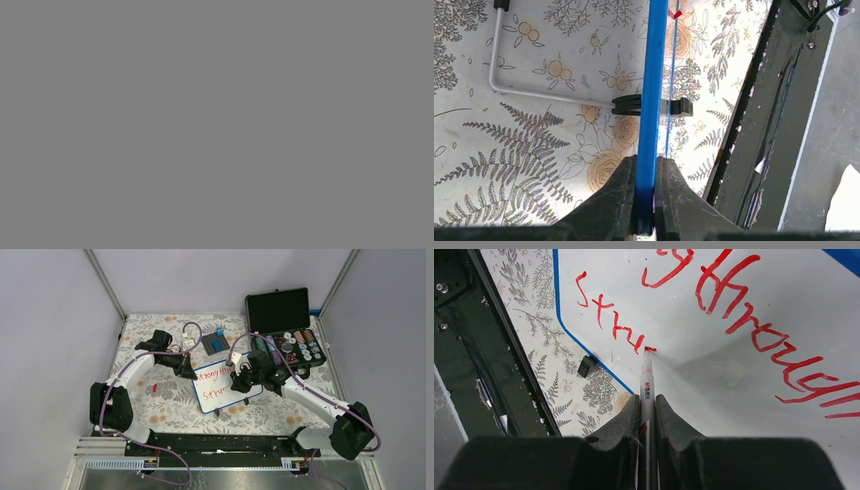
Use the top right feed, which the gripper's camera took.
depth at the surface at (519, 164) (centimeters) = 27
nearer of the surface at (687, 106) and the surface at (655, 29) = surface at (655, 29)
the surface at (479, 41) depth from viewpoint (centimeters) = 25
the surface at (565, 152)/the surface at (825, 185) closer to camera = surface at (565, 152)
